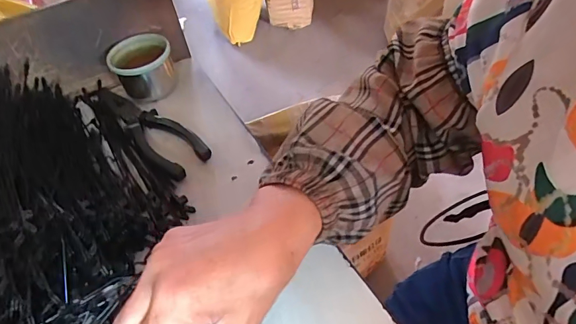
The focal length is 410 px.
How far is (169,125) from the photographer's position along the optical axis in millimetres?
438

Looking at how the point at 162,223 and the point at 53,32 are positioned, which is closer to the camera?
the point at 162,223

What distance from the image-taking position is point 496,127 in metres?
0.264

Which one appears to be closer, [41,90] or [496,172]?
[496,172]

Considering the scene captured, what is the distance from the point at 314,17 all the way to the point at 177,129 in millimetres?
1741

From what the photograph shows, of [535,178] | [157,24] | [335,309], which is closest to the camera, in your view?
[535,178]

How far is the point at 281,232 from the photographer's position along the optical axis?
25.2 cm

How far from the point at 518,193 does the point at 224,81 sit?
1764 millimetres

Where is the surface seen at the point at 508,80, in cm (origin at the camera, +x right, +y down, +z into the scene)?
(13.1, -4.9, 24.2)

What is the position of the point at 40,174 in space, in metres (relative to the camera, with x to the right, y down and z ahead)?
(-0.217, 0.011, 0.357)

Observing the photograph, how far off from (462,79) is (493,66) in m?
0.039

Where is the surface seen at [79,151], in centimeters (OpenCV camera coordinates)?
(-20.9, -1.1, 40.9)

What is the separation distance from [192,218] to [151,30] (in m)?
0.261

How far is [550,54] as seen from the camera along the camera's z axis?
22.2 cm

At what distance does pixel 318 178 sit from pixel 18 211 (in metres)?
0.238

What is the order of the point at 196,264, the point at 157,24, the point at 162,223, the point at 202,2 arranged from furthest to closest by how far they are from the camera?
the point at 202,2 → the point at 157,24 → the point at 162,223 → the point at 196,264

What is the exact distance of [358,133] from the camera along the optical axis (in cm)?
29.9

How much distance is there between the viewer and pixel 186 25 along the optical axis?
7.317 ft

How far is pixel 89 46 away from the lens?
463mm

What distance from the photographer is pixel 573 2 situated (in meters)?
0.203

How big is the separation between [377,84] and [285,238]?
6.24 inches

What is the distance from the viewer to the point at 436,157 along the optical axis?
328 millimetres

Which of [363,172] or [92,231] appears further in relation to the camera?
[92,231]
